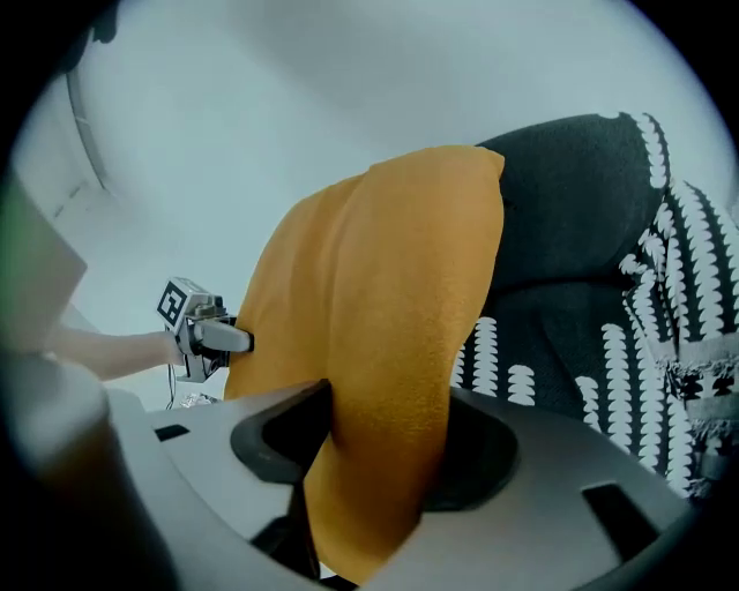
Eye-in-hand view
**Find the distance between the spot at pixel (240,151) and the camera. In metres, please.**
The depth is 0.345 metres.

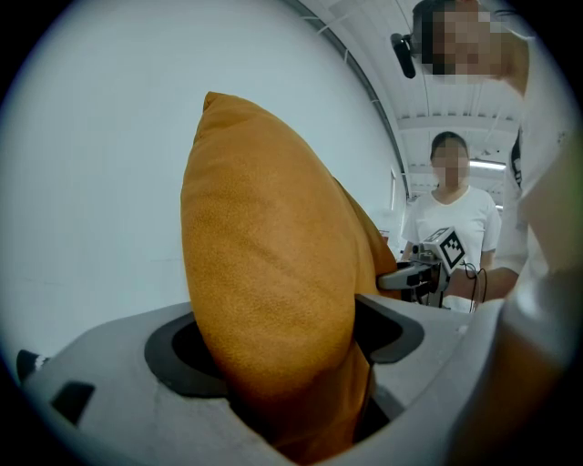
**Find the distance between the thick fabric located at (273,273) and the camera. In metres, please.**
The depth is 0.066 metres.

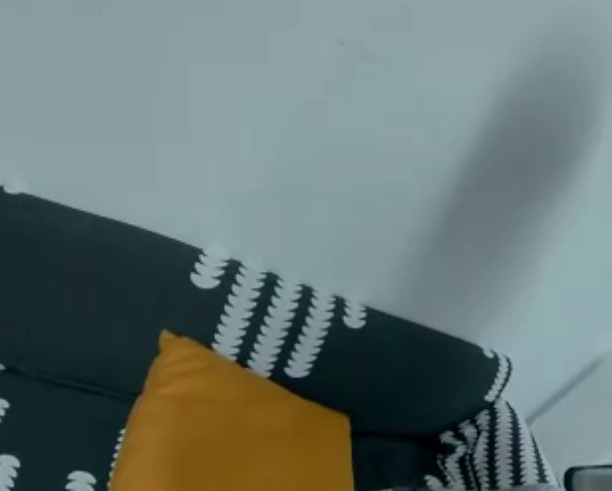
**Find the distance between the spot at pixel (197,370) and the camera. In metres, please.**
The depth is 0.447 metres.

